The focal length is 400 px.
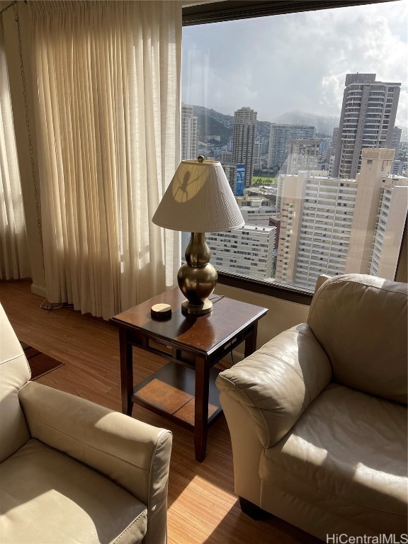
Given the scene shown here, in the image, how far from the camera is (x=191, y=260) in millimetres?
1877

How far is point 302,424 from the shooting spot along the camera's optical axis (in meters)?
1.46

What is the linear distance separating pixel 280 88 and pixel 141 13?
92cm

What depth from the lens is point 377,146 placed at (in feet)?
6.40

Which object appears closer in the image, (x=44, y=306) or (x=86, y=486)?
(x=86, y=486)

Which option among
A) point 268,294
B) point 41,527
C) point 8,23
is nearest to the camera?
point 41,527

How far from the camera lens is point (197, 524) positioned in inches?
61.8

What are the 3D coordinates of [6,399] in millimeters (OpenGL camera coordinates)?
(-665, -429, -1334)

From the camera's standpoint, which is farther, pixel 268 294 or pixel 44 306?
pixel 44 306

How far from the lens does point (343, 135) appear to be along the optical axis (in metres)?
2.03

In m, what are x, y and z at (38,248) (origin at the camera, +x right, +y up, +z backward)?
(-1.47, 0.20, -3.52)

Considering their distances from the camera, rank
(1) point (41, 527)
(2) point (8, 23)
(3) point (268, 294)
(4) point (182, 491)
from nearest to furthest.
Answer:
(1) point (41, 527), (4) point (182, 491), (3) point (268, 294), (2) point (8, 23)

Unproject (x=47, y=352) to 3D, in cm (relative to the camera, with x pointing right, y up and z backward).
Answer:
(-109, -56, -274)

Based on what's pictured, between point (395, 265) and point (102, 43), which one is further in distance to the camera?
point (102, 43)

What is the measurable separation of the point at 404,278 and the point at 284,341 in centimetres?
70

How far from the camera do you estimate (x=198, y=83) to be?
8.02 feet

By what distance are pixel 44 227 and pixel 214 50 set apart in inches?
72.9

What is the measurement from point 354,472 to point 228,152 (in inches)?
72.9

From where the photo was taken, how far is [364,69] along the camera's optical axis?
75.1 inches

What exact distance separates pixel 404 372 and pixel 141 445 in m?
1.05

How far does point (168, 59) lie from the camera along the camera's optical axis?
225cm

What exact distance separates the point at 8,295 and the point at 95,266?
121 centimetres

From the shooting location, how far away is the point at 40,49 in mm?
2771
